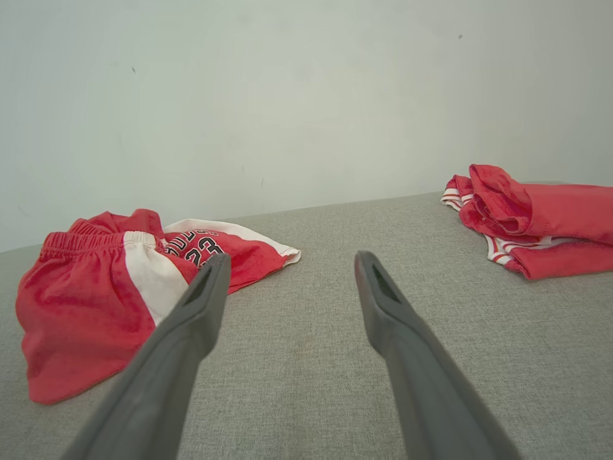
Given pixel column 567, row 109 and the folded red garment at column 571, row 220, return the one farther from the camera.

pixel column 567, row 109

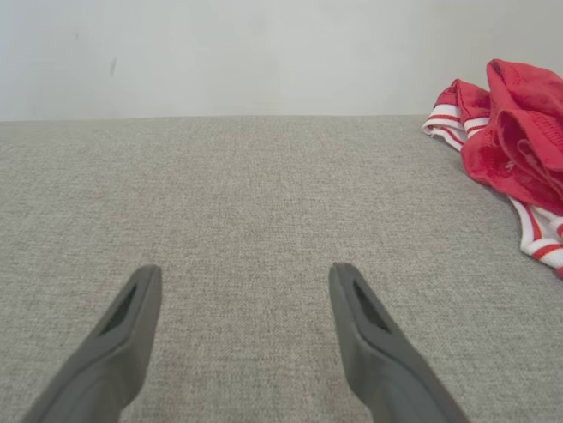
Given pixel column 445, row 418 and the pale wall at column 139, row 9, return the one farther from the camera.

pale wall at column 139, row 9

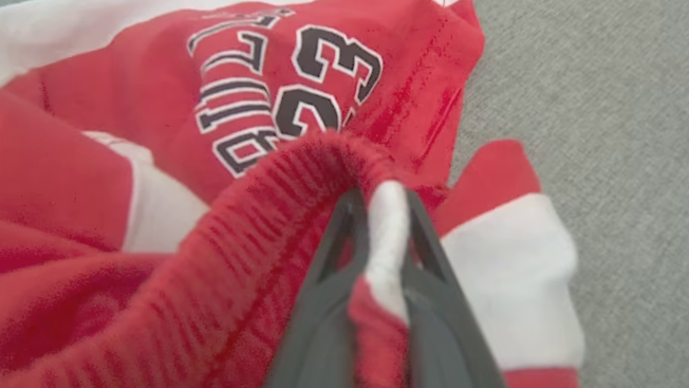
Given pixel column 433, row 36 and pixel column 311, row 185, return the one farther from the camera.

pixel column 433, row 36

